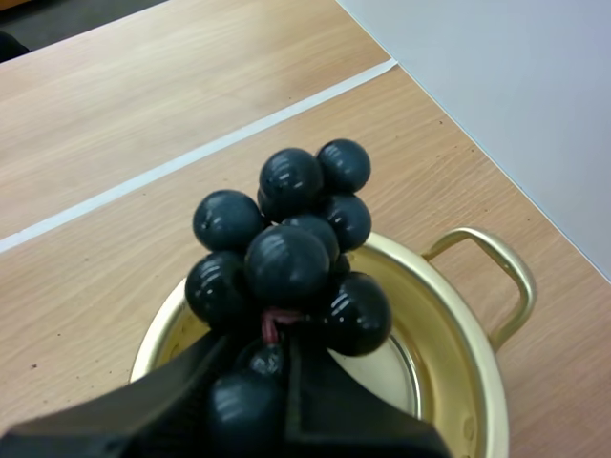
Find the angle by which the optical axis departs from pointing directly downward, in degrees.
approx. 27 deg
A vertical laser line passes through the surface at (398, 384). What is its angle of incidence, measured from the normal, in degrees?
approx. 2 deg
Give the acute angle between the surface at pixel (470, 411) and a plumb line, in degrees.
approx. 16 deg
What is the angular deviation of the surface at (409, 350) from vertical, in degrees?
approx. 16 deg
